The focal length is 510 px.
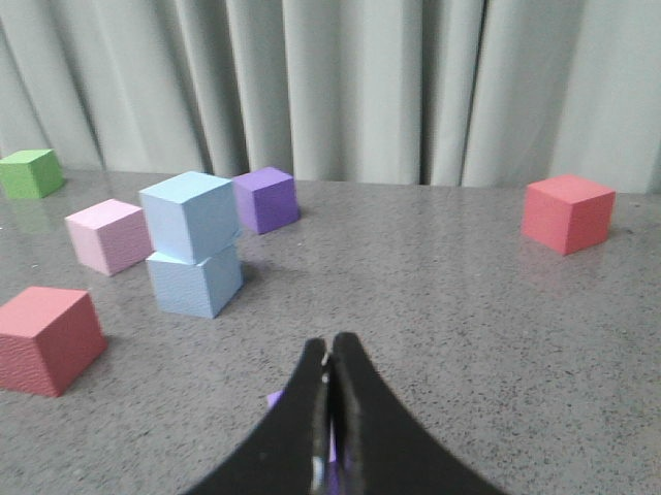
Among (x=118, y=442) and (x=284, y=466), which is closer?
(x=284, y=466)

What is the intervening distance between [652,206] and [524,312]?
0.957ft

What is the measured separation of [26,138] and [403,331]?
0.813m

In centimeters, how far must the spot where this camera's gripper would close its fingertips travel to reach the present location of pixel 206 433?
28.4

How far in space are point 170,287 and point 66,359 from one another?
10.5cm

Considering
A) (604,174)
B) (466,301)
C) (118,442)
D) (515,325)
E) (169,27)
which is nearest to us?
(118,442)

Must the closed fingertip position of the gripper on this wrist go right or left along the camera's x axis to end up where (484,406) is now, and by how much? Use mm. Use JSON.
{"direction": "right", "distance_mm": 109}

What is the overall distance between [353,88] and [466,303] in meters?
0.385

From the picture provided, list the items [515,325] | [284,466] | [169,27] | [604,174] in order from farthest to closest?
1. [169,27]
2. [604,174]
3. [515,325]
4. [284,466]

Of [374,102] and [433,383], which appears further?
[374,102]

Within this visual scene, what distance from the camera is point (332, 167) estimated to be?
0.797 metres

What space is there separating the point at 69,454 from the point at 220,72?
591 millimetres

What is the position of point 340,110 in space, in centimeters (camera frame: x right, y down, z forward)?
(1.9, -18.7, 76.1)

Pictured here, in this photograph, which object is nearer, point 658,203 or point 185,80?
point 658,203

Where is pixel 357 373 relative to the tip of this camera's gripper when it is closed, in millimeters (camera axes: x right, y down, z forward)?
(3, -7, -24)

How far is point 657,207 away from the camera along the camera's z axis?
2.026ft

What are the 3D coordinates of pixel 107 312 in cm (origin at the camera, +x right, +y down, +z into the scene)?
(-21.7, 7.6, 50.5)

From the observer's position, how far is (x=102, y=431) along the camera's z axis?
37.2cm

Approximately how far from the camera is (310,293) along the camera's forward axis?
1.669 feet

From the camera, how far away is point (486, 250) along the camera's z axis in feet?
1.833

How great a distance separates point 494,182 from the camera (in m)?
0.717

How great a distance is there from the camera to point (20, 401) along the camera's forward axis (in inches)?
15.98

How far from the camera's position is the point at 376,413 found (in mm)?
80

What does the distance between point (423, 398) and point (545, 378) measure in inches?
3.71

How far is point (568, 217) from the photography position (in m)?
0.518

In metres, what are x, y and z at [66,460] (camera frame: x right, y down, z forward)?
(-0.179, 0.154, 0.352)

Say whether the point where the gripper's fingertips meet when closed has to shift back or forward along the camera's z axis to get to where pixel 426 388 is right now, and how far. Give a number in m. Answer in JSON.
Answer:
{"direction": "forward", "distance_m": 0.268}
